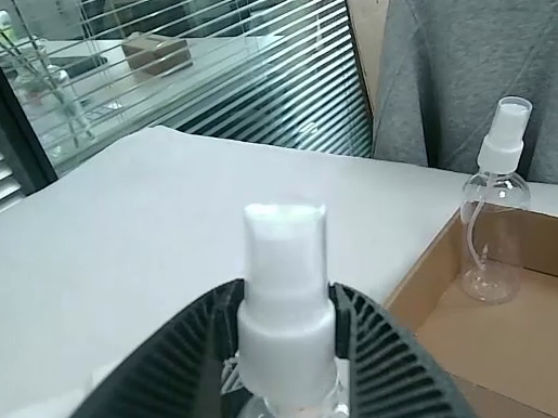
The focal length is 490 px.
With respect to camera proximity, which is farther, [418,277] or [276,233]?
[418,277]

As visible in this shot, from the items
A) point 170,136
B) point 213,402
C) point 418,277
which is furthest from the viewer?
point 170,136

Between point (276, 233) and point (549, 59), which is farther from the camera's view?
point (549, 59)

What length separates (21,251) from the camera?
0.61 metres

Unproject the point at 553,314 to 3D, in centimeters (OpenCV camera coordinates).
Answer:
(21.9, 8.4, 38.3)

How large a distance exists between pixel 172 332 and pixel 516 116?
26.9cm

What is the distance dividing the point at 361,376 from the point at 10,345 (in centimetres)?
47.1

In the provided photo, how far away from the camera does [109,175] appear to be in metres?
0.74

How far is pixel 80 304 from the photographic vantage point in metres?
0.50

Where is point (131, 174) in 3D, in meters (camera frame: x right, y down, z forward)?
(-0.216, -0.050, 0.730)

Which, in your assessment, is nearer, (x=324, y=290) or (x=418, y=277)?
(x=324, y=290)

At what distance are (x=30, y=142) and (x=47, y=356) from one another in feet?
1.39

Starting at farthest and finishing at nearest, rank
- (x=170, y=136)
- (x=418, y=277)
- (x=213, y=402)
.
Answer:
(x=170, y=136) > (x=418, y=277) > (x=213, y=402)

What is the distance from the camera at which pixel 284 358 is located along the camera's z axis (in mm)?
123

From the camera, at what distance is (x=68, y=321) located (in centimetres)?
48.2

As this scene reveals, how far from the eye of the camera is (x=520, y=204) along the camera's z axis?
13.84 inches

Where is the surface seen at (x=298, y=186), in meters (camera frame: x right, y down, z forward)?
(0.024, -0.028, 0.611)

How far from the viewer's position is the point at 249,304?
0.411 ft

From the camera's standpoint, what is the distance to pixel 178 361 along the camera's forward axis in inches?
3.86

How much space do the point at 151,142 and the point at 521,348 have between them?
644 mm

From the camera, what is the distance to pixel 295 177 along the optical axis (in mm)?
634

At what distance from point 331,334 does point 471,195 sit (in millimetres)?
265

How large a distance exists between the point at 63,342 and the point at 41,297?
0.09m
